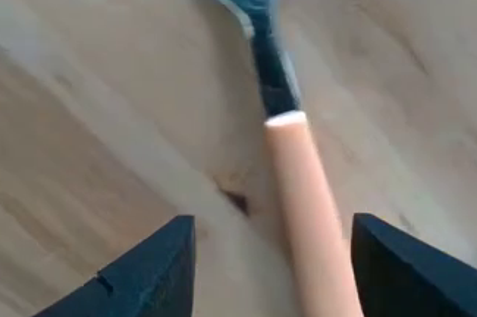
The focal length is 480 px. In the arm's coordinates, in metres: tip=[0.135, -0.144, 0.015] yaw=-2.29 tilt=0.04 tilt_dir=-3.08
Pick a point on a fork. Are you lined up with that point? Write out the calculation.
Fork: pixel (286, 151)
Where the gripper would land: (268, 179)
Offset right in the picture ≈ 0.005 m
Offset up in the picture ≈ 0.010 m
Picture right, in the arm's axes = (cos(yaw), sin(yaw)) = (cos(-2.29), sin(-2.29)) = (-0.659, -0.752)
Picture up, in the arm's axes = (-sin(yaw), cos(yaw)) = (0.752, -0.659)
Move = offset right × picture right + offset up × picture up = 0.005 × (-0.659, -0.752) + 0.010 × (0.752, -0.659) = (0.004, -0.010) m
New position = tip + move = (0.135, -0.144) + (0.004, -0.010) = (0.139, -0.154) m
Distance to move = √(0.004² + (-0.010)²) = 0.011 m
Lined up (within 0.02 m)? 0.011 < 0.02, so yes
